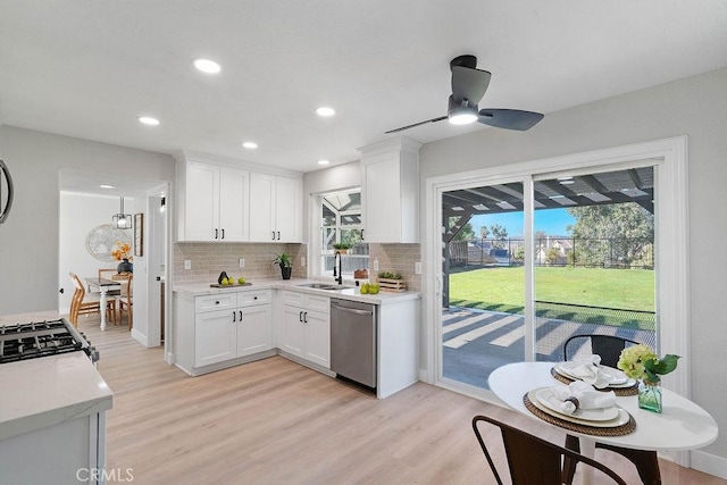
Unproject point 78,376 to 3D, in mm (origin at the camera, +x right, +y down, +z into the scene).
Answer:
(-1016, 479, 1271)

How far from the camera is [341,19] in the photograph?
5.75 ft

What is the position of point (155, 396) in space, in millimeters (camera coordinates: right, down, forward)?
(-1980, 1467, 3379)

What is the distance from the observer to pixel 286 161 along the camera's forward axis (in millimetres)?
4590

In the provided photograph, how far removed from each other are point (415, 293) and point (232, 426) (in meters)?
2.08

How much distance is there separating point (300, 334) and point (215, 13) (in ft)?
11.0

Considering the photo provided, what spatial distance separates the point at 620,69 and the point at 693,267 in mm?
1372

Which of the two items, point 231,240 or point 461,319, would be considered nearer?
point 461,319

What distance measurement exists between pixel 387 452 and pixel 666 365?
177 cm

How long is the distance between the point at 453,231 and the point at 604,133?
153cm

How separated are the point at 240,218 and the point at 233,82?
7.98 ft

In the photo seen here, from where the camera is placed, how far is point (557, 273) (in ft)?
10.0

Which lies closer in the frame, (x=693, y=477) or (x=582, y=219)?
(x=693, y=477)

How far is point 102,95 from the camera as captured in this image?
2.61m

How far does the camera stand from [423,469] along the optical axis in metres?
2.31

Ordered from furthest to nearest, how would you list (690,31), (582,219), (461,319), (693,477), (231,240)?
1. (231,240)
2. (461,319)
3. (582,219)
4. (693,477)
5. (690,31)

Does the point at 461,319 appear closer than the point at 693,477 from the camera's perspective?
No

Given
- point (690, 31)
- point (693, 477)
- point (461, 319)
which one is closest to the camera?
point (690, 31)

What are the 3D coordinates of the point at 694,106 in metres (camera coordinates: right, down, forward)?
(2.17, -0.89, 2.33)

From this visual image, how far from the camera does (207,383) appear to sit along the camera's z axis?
3.73m

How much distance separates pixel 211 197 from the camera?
431 cm

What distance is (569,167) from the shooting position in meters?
2.86

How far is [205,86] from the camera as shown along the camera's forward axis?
97.0 inches
